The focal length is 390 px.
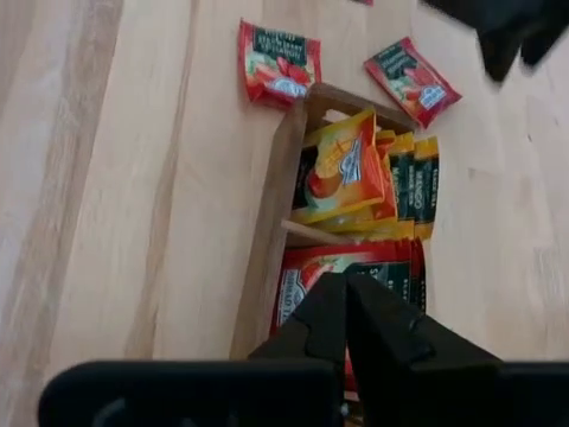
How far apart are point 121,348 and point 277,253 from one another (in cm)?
9.5

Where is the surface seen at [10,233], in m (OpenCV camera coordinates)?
(-0.139, 0.010, 0.203)

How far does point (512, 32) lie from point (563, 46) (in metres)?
0.259

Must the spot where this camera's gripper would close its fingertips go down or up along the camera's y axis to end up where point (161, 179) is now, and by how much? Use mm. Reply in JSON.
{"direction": "up", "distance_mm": 39}

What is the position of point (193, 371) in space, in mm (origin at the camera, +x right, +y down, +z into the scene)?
(-8, 14, 36)

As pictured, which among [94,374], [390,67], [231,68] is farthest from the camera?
[390,67]

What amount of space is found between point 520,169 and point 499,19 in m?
0.171

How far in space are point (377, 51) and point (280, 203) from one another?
199mm

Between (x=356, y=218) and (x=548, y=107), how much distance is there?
31.8 cm

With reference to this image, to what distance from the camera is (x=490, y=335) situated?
27.8 centimetres

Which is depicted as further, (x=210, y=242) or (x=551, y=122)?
(x=551, y=122)

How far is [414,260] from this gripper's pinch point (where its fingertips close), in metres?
0.088

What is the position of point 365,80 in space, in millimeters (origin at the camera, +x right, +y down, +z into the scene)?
(67, -110, 313)

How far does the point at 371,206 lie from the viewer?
0.204m

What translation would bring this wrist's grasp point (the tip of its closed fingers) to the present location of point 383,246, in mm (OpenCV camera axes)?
(34, -2, 86)

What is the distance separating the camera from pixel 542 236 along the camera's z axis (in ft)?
1.074

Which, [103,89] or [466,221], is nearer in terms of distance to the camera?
[103,89]

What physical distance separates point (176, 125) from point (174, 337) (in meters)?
0.129

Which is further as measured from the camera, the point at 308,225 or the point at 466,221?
the point at 466,221

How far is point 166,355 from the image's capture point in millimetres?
208

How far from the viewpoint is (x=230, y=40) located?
0.281 metres

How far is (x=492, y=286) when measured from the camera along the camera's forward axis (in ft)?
0.961

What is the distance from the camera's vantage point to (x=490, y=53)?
28.0cm

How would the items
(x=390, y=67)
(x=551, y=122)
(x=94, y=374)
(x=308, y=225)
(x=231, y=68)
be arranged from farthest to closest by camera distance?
(x=551, y=122) > (x=390, y=67) > (x=231, y=68) > (x=308, y=225) > (x=94, y=374)

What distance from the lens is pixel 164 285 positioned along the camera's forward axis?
0.218 metres

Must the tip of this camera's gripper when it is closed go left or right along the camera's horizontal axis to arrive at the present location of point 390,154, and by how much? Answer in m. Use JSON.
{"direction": "right", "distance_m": 0.047}

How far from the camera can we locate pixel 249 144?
0.261 m
